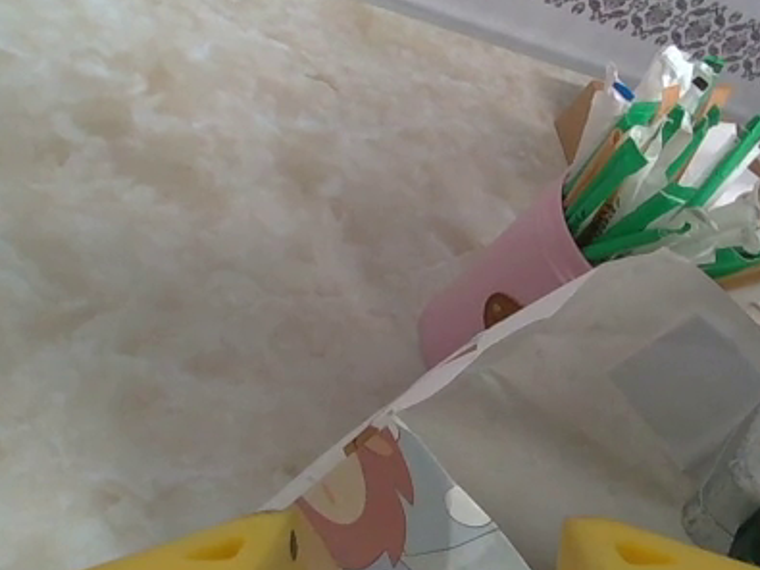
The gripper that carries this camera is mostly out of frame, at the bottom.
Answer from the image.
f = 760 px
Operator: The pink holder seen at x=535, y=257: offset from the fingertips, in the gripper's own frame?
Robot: 2.2 inches to the right, then 3.9 inches down, then 11.8 inches forward
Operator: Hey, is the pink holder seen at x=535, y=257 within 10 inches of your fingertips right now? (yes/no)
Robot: no
